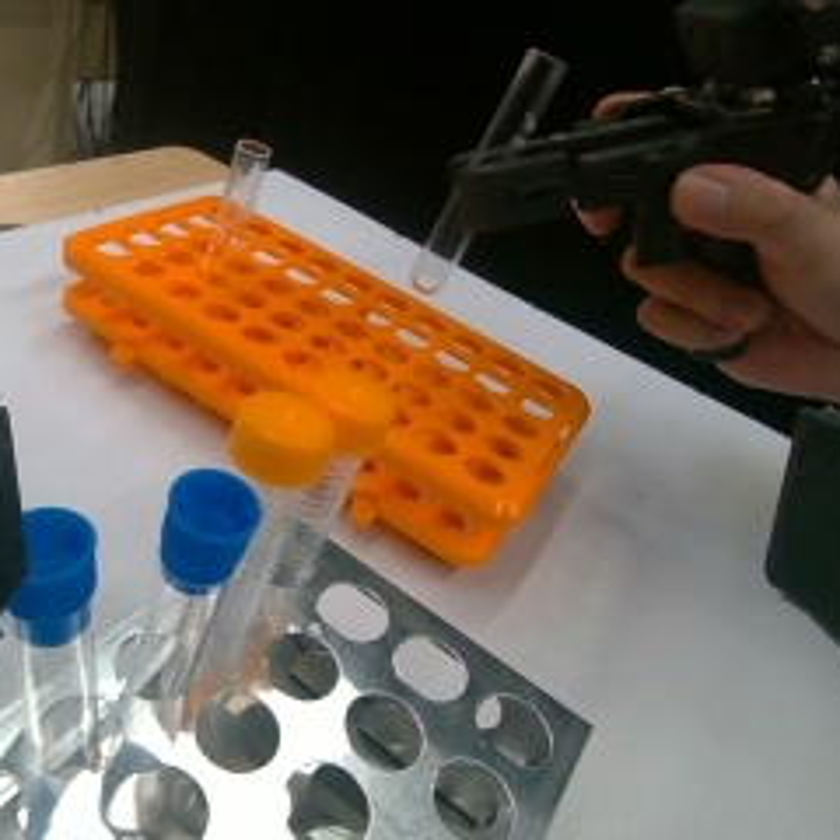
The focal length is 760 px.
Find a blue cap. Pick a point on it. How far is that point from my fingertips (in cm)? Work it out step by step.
Where the fingertips would meet: at (381, 434), depth ≈ 11.2 cm
Blue cap: at (215, 512), depth ≈ 13.4 cm
Ahead = object depth - fingertip depth = 13.4 - 11.2 = 2.2 cm
Right of the fingertips ≈ -2.7 cm
Down from the fingertips ≈ 1.4 cm
Total distance = √(ahead² + right² + down²) = √(2.2² + (-2.7)² + 1.4²) = 3.8 cm
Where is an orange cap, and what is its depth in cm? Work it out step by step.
Position in the image: (281, 442)
Opposite edges: (233, 427), (331, 451)
Apparent size = √((331 - 233)² + (451 - 427)²) = 101 px
Real size ≈ 2.1 cm
Depth = focal length · real size / apparent size = 760 · 2.1 / 101 = 15.8 cm
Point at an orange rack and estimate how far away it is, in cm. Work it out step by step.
Position in the image: (239, 316)
Opposite edges: (72, 236), (541, 494)
Apparent size = √((541 - 72)² + (494 - 236)²) = 535 px
Real size ≈ 24.2 cm
Depth = focal length · real size / apparent size = 760 · 24.2 / 535 = 34.4 cm
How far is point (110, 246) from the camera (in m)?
0.368
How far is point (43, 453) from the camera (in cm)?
31.2
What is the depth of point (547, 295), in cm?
113.9
